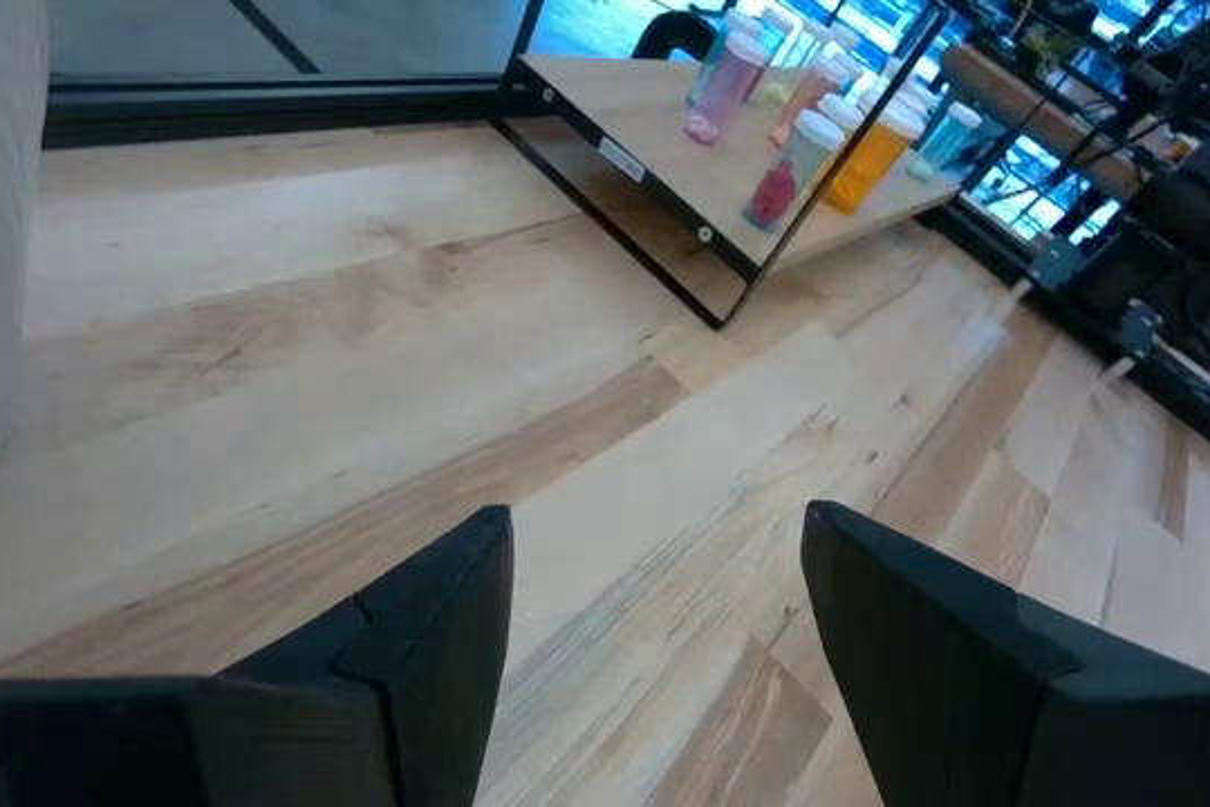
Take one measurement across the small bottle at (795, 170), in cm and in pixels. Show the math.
Actual span ≈ 6.4 cm
Opposite edges: (762, 227), (826, 117)
Span in pixels = √((826 - 762)² + (227 - 117)²) = 127 px
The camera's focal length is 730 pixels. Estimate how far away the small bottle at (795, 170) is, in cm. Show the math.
Depth = focal length · actual span / span in pixels = 730 · 6.4 / 127 = 36.8 cm
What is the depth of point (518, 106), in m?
0.45
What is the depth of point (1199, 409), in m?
0.62
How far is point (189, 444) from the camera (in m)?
0.23
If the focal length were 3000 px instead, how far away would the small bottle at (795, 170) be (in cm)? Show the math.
Depth = focal length · actual span / span in pixels = 3000 · 6.4 / 127 = 151.2 cm
